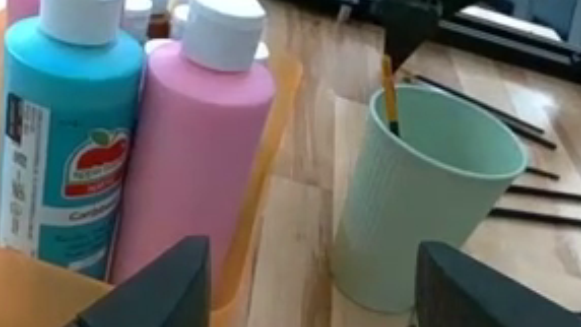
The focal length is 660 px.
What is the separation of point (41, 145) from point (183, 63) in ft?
0.189

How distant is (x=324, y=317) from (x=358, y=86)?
0.968 ft

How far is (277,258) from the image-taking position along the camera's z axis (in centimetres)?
38.2

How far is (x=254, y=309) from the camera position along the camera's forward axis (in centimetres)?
34.4

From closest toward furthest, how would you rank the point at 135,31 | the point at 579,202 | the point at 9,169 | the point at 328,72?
the point at 9,169, the point at 135,31, the point at 579,202, the point at 328,72

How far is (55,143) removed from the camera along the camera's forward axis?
0.228 meters

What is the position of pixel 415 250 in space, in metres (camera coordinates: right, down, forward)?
(0.063, 0.044, 0.336)

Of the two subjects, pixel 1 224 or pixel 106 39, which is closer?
pixel 106 39

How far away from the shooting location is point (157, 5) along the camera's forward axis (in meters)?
0.407

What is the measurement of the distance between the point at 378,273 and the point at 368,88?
286 mm

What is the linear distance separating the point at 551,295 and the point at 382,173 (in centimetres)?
18.0

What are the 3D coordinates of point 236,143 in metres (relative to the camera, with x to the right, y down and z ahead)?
(-0.020, -0.007, 0.239)

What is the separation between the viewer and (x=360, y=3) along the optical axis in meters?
0.737

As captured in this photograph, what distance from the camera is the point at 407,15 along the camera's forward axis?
1.749 feet

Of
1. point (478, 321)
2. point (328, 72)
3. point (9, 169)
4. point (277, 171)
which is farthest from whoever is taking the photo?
point (328, 72)

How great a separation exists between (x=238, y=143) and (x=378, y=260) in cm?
13.9

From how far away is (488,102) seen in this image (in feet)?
2.166

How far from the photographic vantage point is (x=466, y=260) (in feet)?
0.318

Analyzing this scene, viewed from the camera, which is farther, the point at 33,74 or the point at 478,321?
the point at 33,74

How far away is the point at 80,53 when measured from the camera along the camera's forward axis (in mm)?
220

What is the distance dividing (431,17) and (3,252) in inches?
15.80

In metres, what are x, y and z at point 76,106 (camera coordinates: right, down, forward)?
(-0.073, -0.019, 0.221)

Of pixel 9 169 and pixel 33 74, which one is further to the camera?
pixel 9 169
